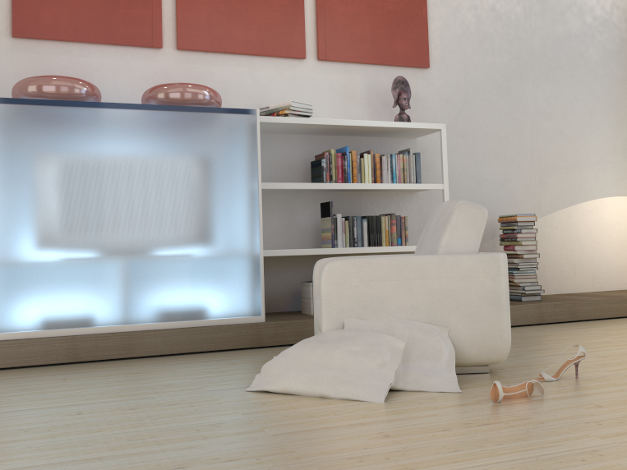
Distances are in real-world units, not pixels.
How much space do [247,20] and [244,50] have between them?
0.78 ft

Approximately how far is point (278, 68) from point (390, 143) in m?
1.10

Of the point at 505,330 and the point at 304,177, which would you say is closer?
the point at 505,330

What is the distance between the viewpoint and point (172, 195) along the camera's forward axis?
4.54m

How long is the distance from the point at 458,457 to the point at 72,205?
2956mm

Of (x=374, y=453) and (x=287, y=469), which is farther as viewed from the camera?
(x=374, y=453)

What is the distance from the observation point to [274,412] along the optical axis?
9.32 ft

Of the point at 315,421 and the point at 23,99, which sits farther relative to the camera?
the point at 23,99

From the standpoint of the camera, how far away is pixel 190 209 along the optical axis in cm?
458

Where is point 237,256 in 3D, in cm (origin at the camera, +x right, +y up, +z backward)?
(-49, -14, -469)

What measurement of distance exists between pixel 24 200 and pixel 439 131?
3.38 metres

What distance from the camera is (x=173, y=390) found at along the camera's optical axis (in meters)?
3.35

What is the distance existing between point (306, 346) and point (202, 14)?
9.98ft

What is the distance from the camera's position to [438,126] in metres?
5.56

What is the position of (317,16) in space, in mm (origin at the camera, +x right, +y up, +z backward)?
(33, 1720, -5662)

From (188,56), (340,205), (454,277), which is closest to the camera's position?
(454,277)

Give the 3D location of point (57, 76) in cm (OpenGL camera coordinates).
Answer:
(-157, 97, -441)

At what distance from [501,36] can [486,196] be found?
4.72ft

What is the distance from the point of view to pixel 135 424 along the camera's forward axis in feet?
8.88

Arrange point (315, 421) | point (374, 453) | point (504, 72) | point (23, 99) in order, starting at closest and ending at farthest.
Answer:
point (374, 453) → point (315, 421) → point (23, 99) → point (504, 72)

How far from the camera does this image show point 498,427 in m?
2.50

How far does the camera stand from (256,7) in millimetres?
5472

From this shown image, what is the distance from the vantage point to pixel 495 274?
3451 millimetres
